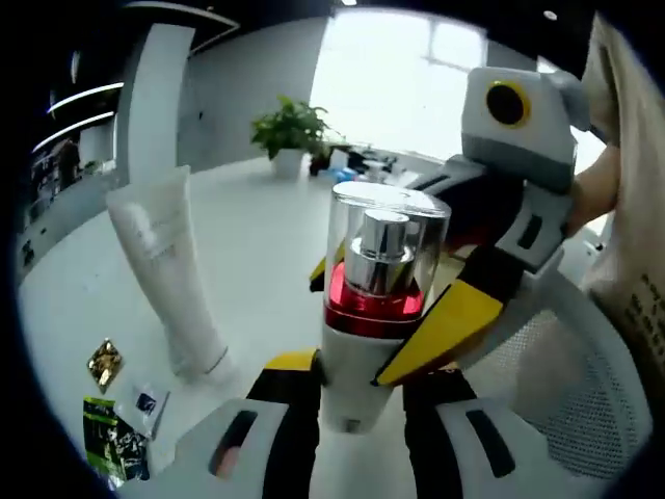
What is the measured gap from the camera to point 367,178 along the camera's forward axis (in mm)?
967

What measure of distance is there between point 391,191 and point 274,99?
265.3 cm

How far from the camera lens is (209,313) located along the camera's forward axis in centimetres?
13.9

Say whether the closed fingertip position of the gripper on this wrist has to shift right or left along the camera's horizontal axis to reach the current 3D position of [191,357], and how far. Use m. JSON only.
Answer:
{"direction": "left", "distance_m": 0.122}

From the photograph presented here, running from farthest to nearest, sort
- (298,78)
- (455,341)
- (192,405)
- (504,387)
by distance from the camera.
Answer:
(298,78) → (504,387) → (192,405) → (455,341)

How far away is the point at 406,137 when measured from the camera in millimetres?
1948

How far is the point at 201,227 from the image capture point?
16.13 inches

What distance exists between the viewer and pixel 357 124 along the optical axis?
197.1cm

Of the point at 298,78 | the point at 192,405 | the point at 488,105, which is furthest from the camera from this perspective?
the point at 298,78

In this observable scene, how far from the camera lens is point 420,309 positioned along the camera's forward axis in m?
0.074

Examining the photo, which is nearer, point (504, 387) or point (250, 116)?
point (504, 387)

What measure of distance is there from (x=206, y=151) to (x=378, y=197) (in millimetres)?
3237

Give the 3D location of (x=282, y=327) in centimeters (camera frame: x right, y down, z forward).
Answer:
(-8.2, 8.3, 23.7)

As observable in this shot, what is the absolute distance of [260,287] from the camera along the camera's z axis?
0.289m

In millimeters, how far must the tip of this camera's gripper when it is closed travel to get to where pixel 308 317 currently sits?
147

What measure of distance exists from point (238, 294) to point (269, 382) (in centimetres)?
22.8

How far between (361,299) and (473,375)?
215 mm

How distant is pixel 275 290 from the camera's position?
0.950ft

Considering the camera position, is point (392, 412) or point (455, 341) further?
point (392, 412)

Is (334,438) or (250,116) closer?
(334,438)

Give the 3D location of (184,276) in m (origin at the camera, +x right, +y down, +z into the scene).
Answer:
(-0.107, 0.013, 0.110)

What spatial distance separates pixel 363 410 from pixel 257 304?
21.4 cm

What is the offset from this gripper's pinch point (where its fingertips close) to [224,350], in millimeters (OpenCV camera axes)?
(-113, 35, 37)

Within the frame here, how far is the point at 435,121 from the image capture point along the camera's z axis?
178.6 centimetres

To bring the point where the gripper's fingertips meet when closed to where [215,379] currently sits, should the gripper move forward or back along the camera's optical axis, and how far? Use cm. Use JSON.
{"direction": "forward", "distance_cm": 2.9}

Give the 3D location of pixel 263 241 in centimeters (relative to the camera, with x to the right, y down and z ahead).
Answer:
(-17.1, -2.8, 39.6)

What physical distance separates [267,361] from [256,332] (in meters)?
0.042
